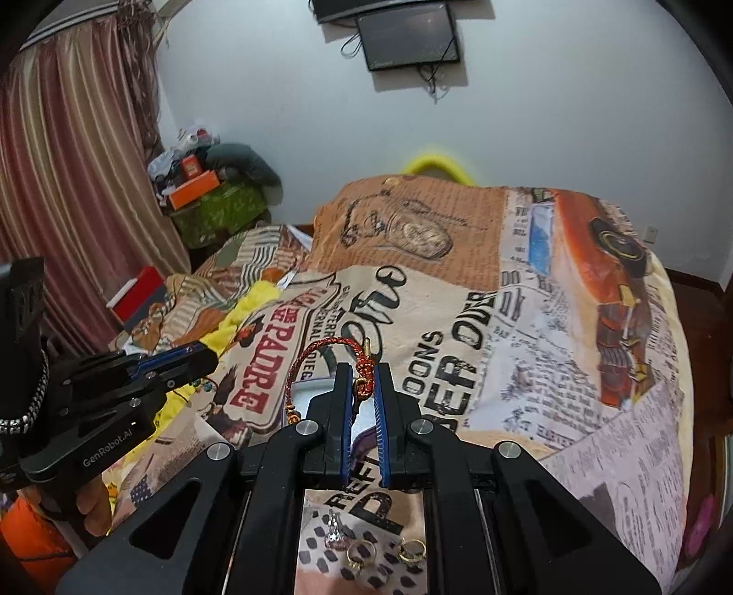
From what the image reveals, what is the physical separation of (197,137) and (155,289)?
942 millimetres

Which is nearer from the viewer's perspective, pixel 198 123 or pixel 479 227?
pixel 479 227

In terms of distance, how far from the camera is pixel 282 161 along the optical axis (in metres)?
1.46

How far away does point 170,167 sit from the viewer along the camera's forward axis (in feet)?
4.29

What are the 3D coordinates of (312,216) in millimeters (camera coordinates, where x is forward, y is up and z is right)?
(1663, 527, -276)

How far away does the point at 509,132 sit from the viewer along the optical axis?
92.8 cm

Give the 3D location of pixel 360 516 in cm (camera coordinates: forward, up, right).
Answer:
(16.2, -15.3, 0.2)

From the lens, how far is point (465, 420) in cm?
22.8

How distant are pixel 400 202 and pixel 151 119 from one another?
2016 millimetres

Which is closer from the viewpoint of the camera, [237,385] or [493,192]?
[237,385]

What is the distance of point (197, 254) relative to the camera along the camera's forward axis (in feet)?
5.30

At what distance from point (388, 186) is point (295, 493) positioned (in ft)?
2.19

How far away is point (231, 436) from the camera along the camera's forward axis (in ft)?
0.79

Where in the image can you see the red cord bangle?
[320,361]

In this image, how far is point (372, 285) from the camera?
41.2 cm

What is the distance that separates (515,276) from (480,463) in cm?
38.7

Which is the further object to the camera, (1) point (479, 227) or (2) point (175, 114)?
(2) point (175, 114)

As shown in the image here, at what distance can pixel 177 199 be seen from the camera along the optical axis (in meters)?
1.18
